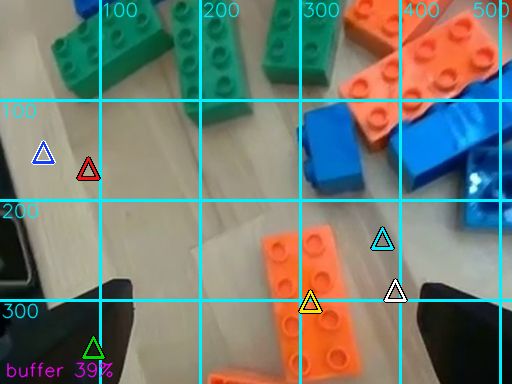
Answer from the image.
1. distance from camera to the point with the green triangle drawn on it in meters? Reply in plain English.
I'd estimate 0.081 m.
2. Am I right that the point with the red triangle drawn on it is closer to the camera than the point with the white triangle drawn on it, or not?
no
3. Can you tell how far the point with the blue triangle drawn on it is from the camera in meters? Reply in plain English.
0.275 m.
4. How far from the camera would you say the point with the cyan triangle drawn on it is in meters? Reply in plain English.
Estimated at 0.215 m.
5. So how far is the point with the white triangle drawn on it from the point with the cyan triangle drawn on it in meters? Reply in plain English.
Around 0.024 m, point to point.
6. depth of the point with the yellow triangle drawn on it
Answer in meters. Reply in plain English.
Estimated at 0.198 m.
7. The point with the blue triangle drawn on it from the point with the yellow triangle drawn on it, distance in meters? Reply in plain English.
Estimated: 0.182 m.
